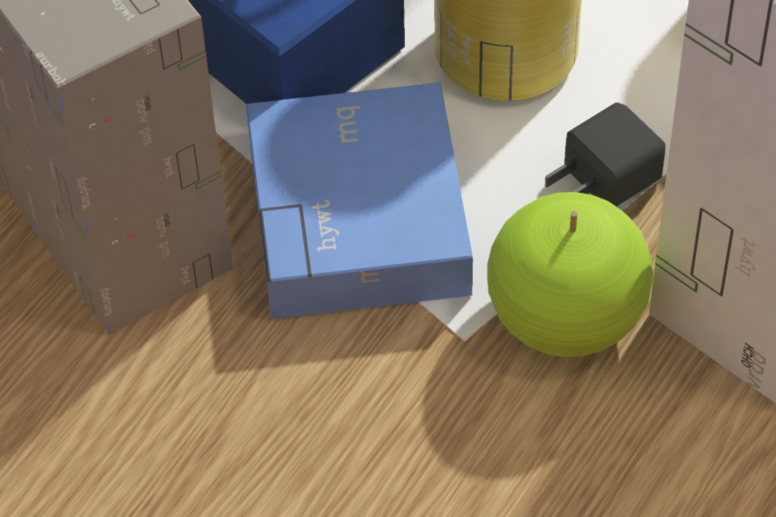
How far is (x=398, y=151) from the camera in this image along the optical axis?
93.9 cm

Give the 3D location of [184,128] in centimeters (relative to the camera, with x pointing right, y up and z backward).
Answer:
(-7.4, 4.8, -85.7)

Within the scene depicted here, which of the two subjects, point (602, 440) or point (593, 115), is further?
point (593, 115)

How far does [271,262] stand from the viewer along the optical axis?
2.982 feet

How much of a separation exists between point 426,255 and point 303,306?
5.3cm

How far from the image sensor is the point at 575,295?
2.854 feet

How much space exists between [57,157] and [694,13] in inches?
9.34

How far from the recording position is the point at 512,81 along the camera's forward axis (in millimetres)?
970

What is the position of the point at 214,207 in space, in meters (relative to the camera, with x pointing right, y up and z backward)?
(-0.067, 0.020, -0.903)

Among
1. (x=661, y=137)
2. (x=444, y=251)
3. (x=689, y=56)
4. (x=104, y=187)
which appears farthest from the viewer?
(x=661, y=137)

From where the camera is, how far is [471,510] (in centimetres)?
87.6

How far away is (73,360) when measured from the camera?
0.92 meters

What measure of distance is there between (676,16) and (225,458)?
28.7 centimetres

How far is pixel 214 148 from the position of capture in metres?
0.88

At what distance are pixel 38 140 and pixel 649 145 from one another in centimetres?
24.6

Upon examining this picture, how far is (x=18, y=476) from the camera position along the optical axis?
2.914 feet

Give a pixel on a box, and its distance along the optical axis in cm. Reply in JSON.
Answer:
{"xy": [359, 200], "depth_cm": 92.5}
